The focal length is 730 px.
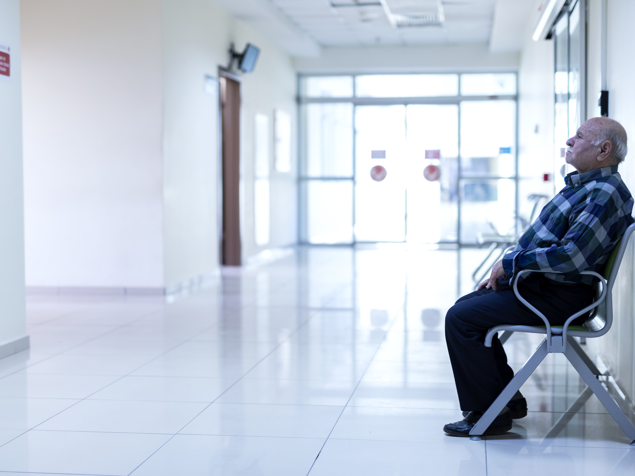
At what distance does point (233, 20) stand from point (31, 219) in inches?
143

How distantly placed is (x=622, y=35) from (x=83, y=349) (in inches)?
137

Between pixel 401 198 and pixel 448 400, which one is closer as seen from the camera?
pixel 448 400

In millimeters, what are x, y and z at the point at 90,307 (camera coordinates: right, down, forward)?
(-1937, 593, 6188)

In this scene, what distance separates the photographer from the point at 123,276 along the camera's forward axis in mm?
6965

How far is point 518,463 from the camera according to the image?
2.57m

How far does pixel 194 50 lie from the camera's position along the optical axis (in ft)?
24.9

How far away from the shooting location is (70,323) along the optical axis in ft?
17.8

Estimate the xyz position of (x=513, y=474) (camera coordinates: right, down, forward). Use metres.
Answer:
(0.67, 0.81, 2.47)

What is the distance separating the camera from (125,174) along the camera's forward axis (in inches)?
271

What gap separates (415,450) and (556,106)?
4.57 metres

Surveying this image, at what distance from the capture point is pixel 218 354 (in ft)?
14.2

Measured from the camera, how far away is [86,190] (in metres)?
6.93

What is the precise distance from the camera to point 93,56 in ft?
22.3

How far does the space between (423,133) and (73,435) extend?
34.5 ft

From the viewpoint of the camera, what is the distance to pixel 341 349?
4465 millimetres

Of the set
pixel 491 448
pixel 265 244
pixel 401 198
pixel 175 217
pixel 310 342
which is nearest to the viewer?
pixel 491 448

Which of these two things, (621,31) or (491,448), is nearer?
(491,448)

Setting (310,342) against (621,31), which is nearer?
(621,31)

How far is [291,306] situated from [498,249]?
17.3 ft

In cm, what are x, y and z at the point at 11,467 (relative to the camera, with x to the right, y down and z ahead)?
(-107, 80, 254)

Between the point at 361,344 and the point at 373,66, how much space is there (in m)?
8.41

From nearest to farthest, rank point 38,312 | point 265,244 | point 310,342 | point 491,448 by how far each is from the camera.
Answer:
point 491,448 < point 310,342 < point 38,312 < point 265,244
